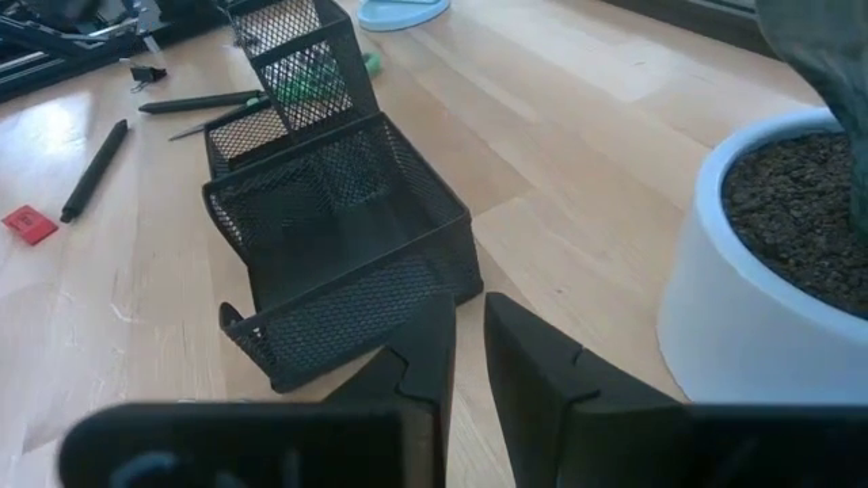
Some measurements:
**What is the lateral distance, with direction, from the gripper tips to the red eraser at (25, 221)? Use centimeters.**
Left: 31.6 cm

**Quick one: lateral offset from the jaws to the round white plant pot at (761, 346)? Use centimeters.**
Right: 7.9 cm

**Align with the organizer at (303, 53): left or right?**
Left

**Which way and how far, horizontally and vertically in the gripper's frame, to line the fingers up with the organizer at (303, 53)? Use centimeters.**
Left: 8.3 cm, up: 6.9 cm

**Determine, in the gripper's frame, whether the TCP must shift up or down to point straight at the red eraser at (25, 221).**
Down

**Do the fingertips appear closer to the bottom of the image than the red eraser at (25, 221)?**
Yes

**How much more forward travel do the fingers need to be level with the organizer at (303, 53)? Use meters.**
0.171 m

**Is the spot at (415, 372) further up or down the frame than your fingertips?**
Down

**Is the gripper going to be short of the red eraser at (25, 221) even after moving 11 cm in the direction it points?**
Yes

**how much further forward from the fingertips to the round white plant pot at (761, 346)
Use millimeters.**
7 mm

